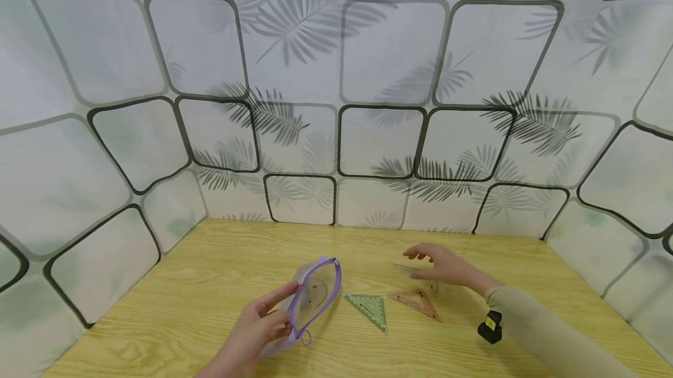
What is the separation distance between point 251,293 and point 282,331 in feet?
0.519

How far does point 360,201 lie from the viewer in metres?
0.687

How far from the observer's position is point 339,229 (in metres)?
0.736

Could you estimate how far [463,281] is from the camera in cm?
45.6

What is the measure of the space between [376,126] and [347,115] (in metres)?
0.072

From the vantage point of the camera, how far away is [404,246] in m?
0.671

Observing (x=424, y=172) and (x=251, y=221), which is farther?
(x=251, y=221)

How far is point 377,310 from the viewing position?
49.5 cm

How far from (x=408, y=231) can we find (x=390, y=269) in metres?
0.180

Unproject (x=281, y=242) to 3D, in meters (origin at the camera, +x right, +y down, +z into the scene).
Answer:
(-0.143, 0.160, 0.673)

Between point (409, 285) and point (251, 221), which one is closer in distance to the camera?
point (409, 285)

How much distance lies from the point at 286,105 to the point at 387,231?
1.521 ft

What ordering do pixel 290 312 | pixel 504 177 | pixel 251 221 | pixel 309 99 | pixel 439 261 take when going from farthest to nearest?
pixel 251 221 > pixel 504 177 > pixel 309 99 > pixel 439 261 > pixel 290 312

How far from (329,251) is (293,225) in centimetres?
15.9

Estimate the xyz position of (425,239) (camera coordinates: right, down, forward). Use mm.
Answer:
(253, 160, 713)

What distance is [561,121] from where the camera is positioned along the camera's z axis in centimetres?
53.5

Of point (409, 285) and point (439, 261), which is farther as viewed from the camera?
point (409, 285)

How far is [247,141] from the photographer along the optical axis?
0.606 meters

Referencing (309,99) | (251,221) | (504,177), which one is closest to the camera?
(309,99)

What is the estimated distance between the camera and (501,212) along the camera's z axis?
67.8cm

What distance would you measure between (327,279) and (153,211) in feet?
1.379

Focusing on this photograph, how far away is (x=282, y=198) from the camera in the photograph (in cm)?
69.2

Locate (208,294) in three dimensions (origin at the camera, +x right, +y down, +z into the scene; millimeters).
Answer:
(-260, 243, 517)
